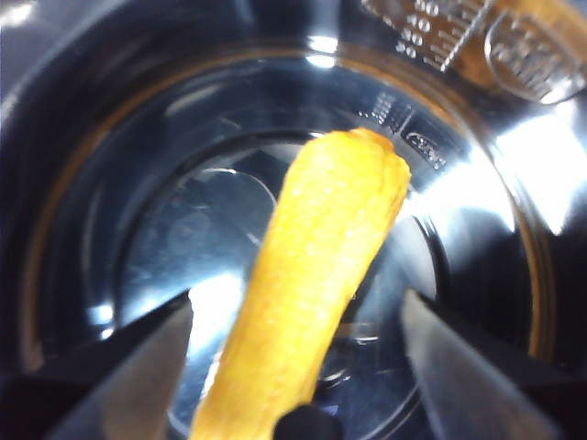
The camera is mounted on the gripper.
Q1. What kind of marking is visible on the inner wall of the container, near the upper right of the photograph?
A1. A graduated scale with numbers

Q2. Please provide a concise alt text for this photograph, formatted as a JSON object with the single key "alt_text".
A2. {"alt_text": "An elongated yellow-orange object resting inside a shiny, dark metallic container, viewed from above."}

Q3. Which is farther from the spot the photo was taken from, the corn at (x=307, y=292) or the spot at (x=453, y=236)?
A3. The spot at (x=453, y=236) sits farther back.

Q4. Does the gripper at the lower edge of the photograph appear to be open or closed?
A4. Open

